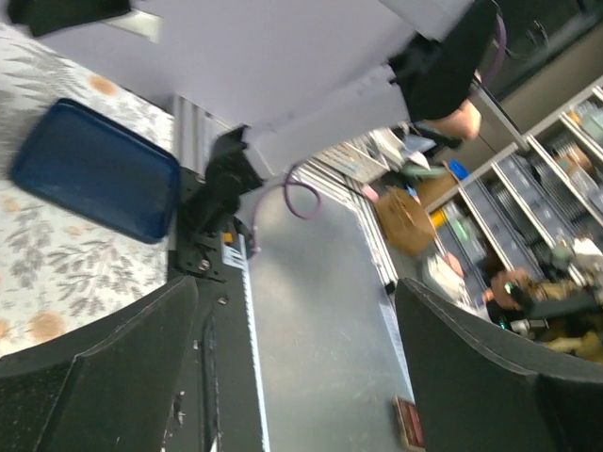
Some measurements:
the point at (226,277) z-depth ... 56 cm.
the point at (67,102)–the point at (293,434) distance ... 53 cm.
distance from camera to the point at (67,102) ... 55 cm.
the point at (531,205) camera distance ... 340 cm.
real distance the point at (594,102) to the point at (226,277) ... 376 cm.
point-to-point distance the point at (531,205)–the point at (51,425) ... 389 cm.
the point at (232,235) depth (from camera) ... 63 cm.
